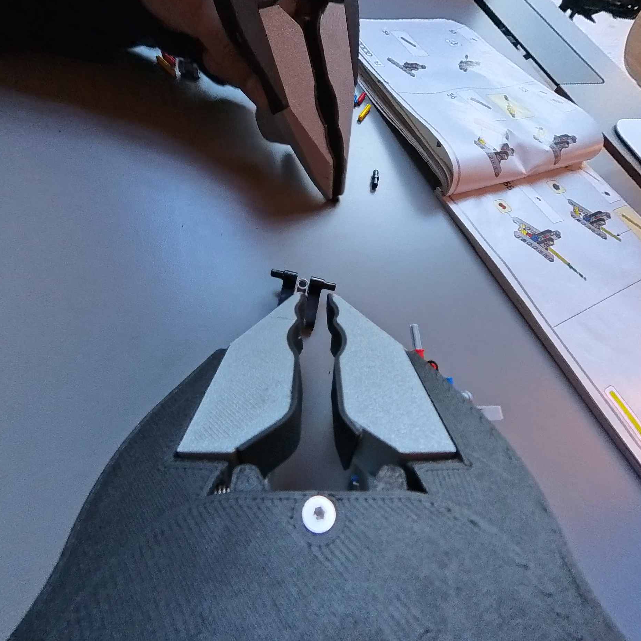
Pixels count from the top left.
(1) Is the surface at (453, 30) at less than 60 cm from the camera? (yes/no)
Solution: Yes.
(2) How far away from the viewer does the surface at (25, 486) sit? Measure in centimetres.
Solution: Roughly 12.0 cm.
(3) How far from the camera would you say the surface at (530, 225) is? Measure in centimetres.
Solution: Roughly 23.9 cm.
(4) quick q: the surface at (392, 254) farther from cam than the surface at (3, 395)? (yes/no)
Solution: Yes.
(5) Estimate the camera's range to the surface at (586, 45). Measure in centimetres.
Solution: Roughly 42.7 cm.
